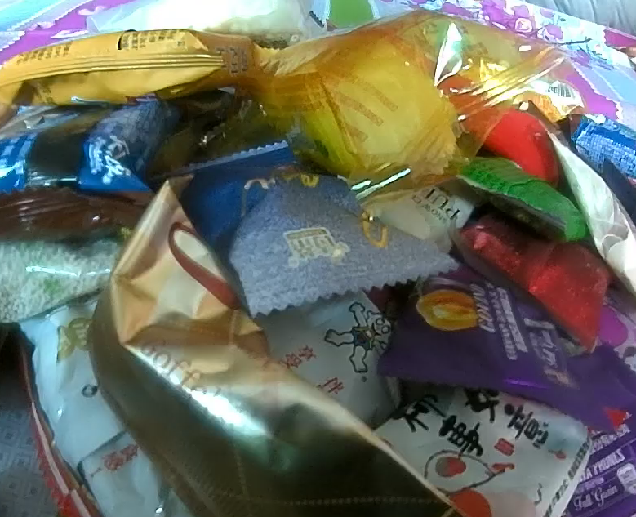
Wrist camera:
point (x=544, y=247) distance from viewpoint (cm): 16.1
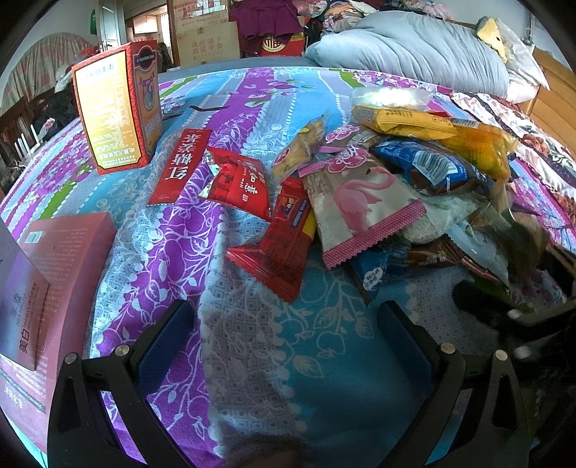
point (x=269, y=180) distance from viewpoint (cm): 16.0
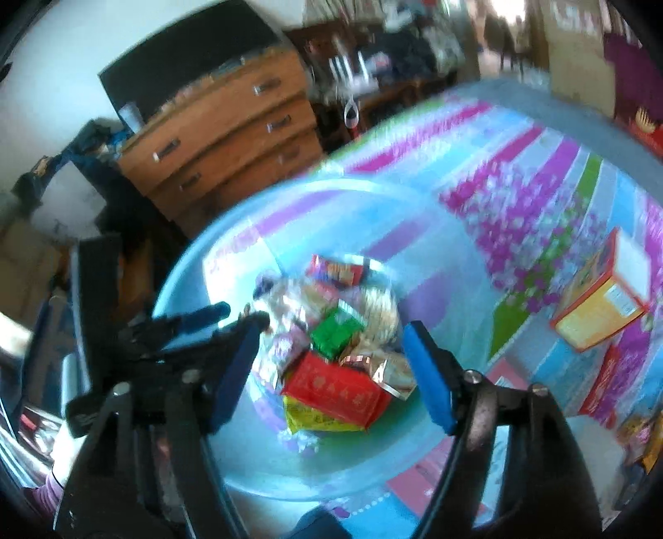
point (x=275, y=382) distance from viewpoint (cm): 25.4
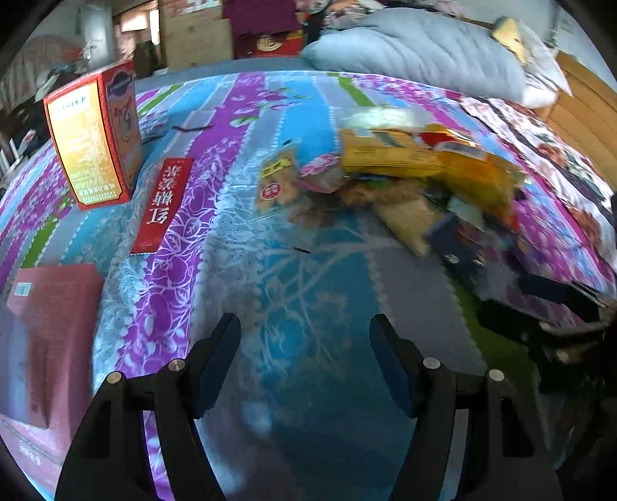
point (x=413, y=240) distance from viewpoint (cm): 16.6
